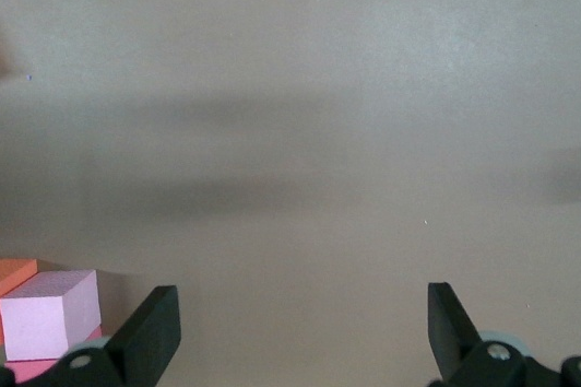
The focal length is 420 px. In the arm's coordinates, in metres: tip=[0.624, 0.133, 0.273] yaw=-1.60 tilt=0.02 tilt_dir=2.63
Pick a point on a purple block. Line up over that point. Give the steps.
Purple block: pixel (51, 314)
Going straight down, the gripper lands at: (321, 157)
Gap right in the image: about -0.255 m
Gap up in the image: about -0.137 m
Image right, in the arm's axes = (cos(yaw), sin(yaw)) = (cos(-1.60), sin(-1.60)) = (-0.029, -1.000)
Image up, in the arm's axes = (-sin(yaw), cos(yaw)) = (1.000, -0.029)
Move = gap right * image right + gap up * image up = -0.255 * (-0.029, -1.000) + (-0.137) * (1.000, -0.029) = (-0.130, 0.259) m
New position = tip + move = (0.624, 0.133) + (-0.130, 0.259) = (0.494, 0.392) m
Distance to move = sqrt((-0.130)^2 + 0.259^2) = 0.290 m
Lined up to begin with (within 0.02 m)? 0.290 >= 0.02, so no
